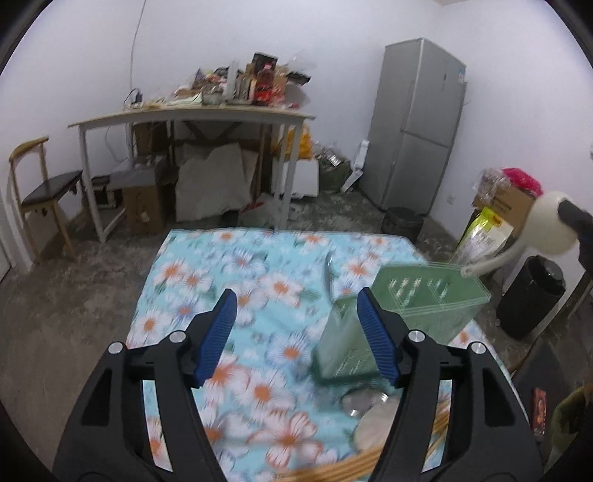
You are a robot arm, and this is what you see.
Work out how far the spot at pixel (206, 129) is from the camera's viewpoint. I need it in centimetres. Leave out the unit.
162.7
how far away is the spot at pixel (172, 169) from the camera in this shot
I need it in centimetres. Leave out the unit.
122.0
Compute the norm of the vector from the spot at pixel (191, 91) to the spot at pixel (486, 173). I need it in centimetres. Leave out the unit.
221.8
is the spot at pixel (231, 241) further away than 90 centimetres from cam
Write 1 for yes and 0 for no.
0
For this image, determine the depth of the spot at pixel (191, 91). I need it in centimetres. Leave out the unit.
133.9
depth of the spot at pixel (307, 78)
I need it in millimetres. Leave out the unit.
1622
